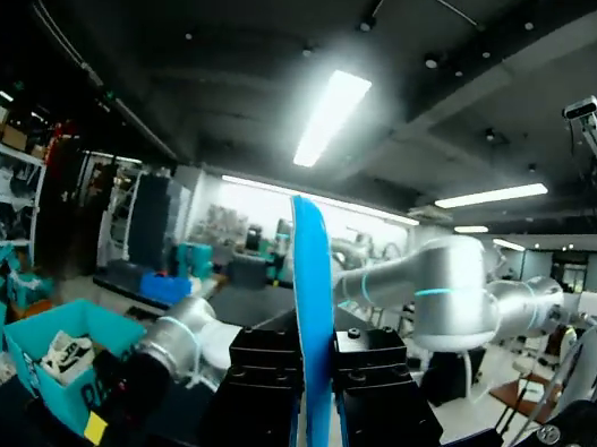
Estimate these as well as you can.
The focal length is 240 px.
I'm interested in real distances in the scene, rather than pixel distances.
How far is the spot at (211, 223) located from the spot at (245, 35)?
Just about 12.5 feet.
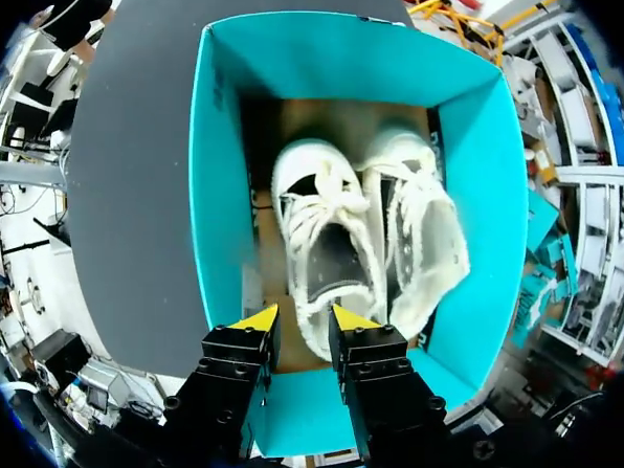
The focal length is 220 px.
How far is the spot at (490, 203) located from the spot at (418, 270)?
Just about 0.4 feet.
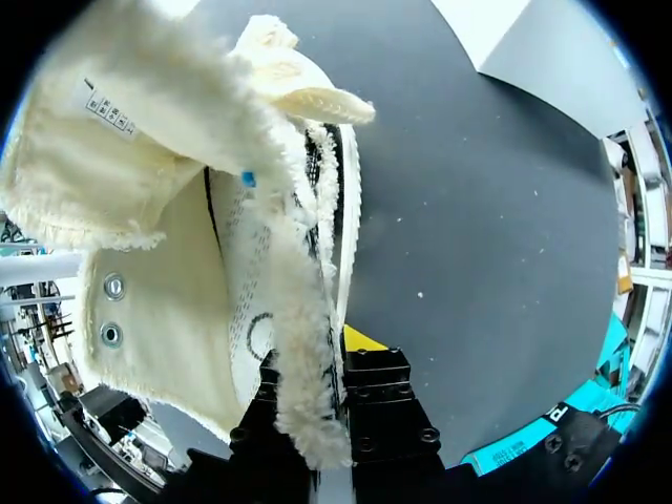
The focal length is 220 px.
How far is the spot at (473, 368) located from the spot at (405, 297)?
Just about 0.3 feet.
